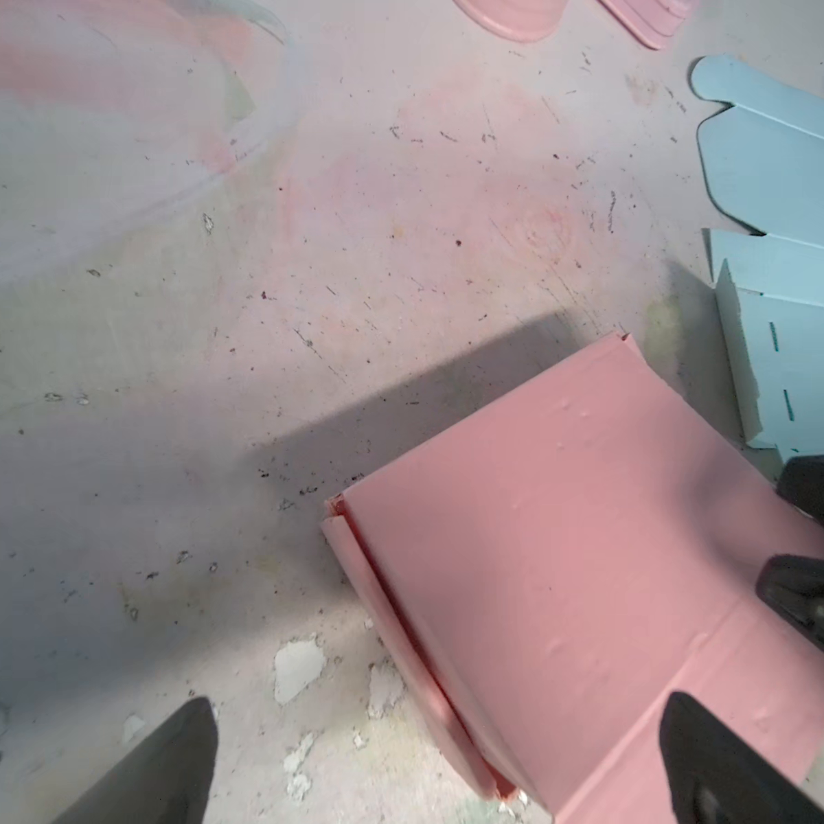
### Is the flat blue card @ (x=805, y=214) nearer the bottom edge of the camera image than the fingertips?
No.

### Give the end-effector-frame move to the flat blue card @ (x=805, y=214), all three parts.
Relative to the gripper's fingertips, the flat blue card @ (x=805, y=214) is positioned 29.0 centimetres right, 8.0 centimetres up and 32.8 centimetres forward.

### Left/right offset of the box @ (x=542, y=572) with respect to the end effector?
Compared with the fingertips, the box @ (x=542, y=572) sits off to the side by 3.7 centimetres right.

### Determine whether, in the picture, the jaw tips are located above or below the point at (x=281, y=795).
In the picture, the jaw tips are above the point at (x=281, y=795).

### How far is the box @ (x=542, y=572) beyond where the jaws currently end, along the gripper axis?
For the fingertips to be even with the box @ (x=542, y=572), the arm must advance 5.7 centimetres.

